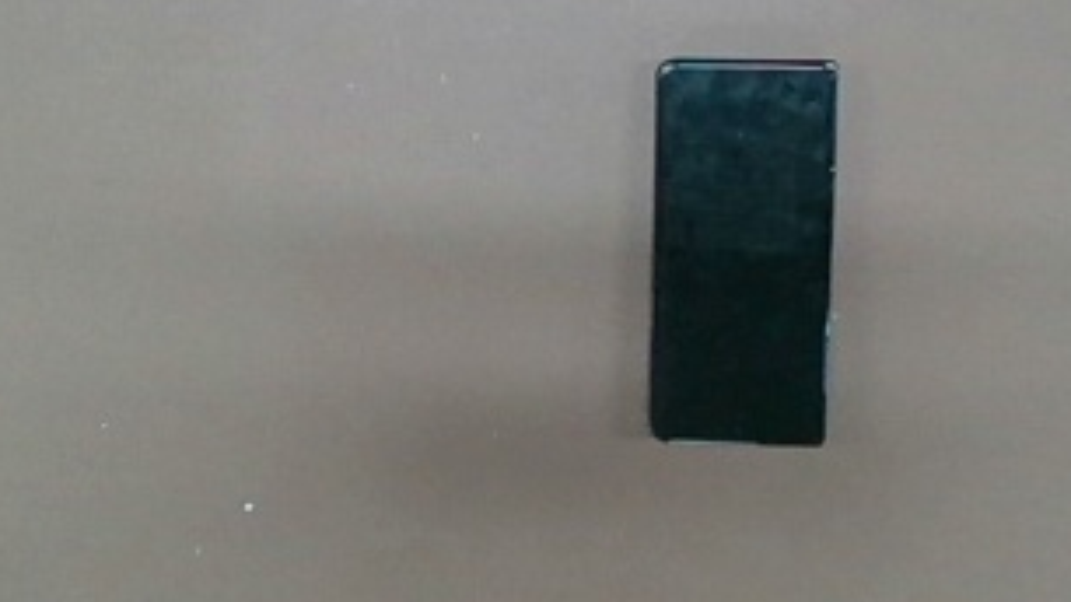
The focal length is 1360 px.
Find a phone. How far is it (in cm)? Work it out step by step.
Position in the image: (747, 124)
Edge pixels: (739, 441), (746, 60)
Apparent size = sqrt((746 - 739)^2 + (441 - 60)^2) = 381 px
True size: about 15.6 cm
Depth = focal length * true size / apparent size = 1360 * 15.6 / 381 = 55.7 cm
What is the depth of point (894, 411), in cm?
56.3
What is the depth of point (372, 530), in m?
0.571
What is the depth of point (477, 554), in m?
0.571
